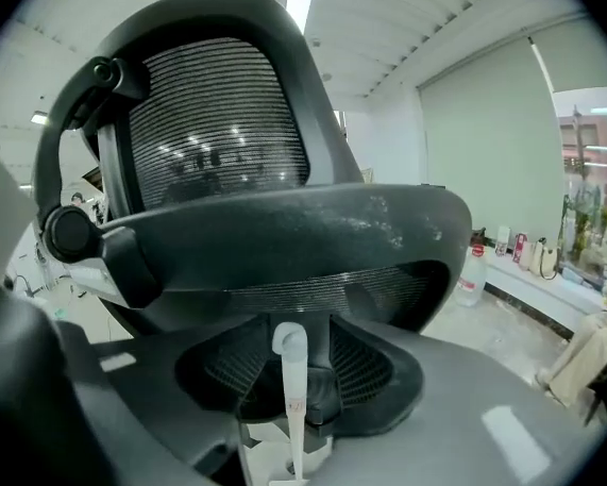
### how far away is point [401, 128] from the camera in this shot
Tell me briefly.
2.01m.

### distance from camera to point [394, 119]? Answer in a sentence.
It's about 2.07m away.

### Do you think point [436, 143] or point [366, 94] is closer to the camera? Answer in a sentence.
Point [436, 143] is nearer.

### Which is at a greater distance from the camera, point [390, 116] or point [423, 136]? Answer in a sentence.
Point [390, 116] is further.

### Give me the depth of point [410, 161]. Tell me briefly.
Roughly 2.04m from the viewpoint.

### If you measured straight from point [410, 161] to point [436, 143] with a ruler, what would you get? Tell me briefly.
Just about 0.47m.

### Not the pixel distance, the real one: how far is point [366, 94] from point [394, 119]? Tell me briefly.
0.93m

